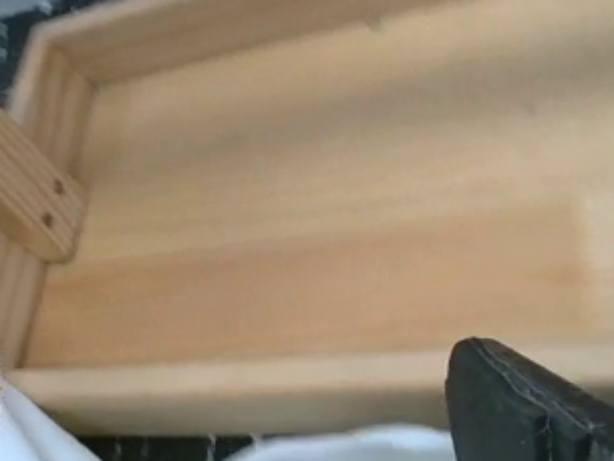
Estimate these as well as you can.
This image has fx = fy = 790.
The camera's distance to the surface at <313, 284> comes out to 35.9 cm.
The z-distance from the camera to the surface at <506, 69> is 37.5 cm.
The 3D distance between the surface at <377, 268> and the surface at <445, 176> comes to 5.3 cm.
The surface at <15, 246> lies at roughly 41.3 cm from the camera.
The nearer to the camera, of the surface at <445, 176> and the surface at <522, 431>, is the surface at <522, 431>.
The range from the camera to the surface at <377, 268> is 34.9 cm.
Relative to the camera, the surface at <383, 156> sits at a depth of 37.9 cm.
